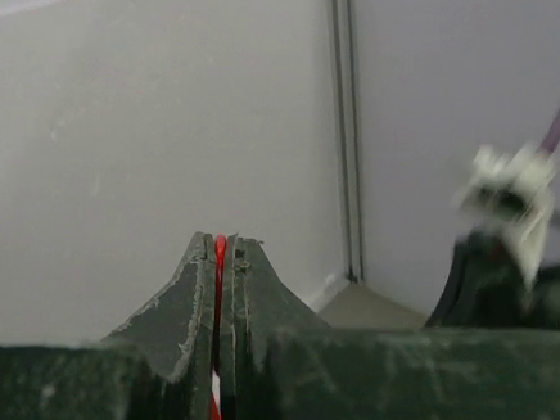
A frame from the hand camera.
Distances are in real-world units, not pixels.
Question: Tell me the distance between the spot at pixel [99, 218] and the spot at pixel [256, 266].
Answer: about 52.9 centimeters

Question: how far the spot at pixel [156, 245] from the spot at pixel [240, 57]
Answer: about 26.1 centimeters

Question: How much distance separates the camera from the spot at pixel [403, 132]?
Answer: about 84.2 centimeters

